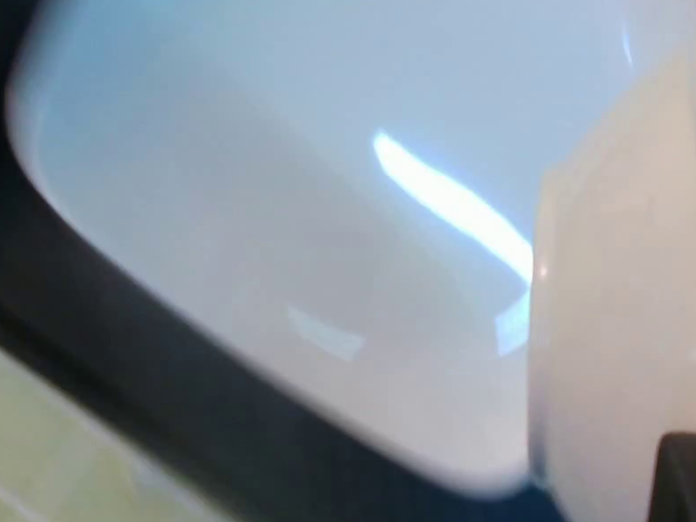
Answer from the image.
What is the distance between the camera and the surface at <80, 67>?
Answer:
34 centimetres
What is the distance between the camera and the surface at <459, 454>?
Answer:
33 centimetres
What is the distance between the camera and the surface at <296, 305>?
Answer:
34 centimetres
What is the distance between the camera and the surface at <73, 142>?
Answer:
34 centimetres
What is the distance between the camera and the surface at <178, 162>?
Answer:
34 centimetres
What is the distance between the camera and the surface at <324, 174>?
Answer:
34 centimetres
